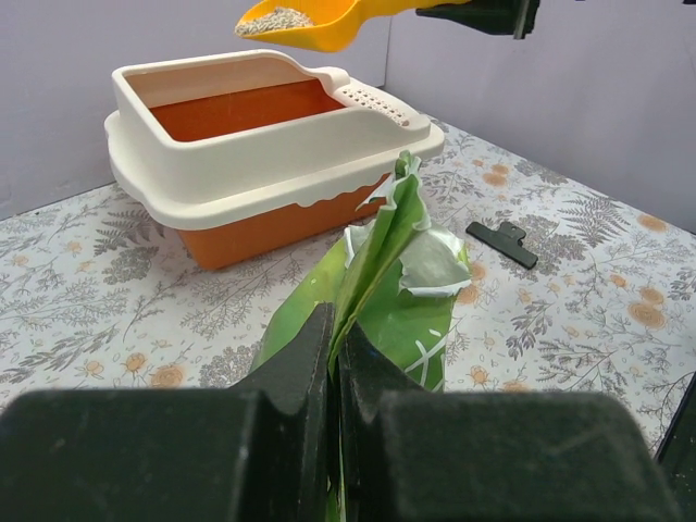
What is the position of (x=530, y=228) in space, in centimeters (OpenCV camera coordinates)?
(27.4, -5.2, 60.9)

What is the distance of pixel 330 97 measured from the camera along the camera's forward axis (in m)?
0.681

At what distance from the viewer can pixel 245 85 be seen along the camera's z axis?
620 millimetres

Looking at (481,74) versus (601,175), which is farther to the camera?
(481,74)

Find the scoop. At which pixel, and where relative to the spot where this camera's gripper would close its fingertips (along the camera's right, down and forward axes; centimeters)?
(310, 22), offset (-2.5, -24.2, 24.1)

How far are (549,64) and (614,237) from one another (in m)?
0.318

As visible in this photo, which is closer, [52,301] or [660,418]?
[660,418]

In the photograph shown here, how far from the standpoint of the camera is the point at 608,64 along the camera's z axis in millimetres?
652

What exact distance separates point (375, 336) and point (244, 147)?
27.7cm

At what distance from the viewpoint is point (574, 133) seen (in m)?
0.729

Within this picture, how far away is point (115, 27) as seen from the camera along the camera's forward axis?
0.558 m

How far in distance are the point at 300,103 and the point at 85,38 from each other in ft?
0.991

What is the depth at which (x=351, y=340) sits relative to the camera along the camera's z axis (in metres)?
0.107

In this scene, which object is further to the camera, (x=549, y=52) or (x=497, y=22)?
(x=549, y=52)

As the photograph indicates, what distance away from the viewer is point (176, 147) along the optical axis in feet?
1.241

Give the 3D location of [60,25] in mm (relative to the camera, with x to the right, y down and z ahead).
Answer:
(-341, -293, 515)

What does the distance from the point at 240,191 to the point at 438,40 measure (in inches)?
24.62

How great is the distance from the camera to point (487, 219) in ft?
2.030
